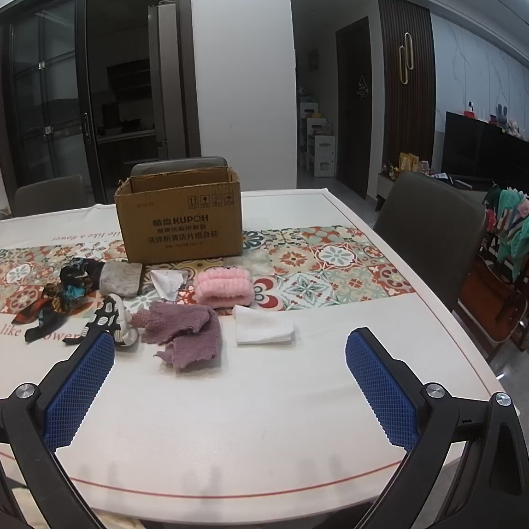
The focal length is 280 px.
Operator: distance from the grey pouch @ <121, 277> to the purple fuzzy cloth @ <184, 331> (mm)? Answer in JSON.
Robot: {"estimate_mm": 193}
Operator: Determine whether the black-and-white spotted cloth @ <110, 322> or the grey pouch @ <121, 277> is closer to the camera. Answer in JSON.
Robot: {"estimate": "black-and-white spotted cloth"}
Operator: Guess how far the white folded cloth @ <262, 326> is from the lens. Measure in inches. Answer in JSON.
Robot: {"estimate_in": 14.8}
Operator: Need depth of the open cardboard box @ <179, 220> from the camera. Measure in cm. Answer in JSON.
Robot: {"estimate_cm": 51.4}
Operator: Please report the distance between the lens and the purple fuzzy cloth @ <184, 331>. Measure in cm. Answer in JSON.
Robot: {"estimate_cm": 36.4}
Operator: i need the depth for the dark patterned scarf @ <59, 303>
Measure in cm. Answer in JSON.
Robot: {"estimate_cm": 41.8}
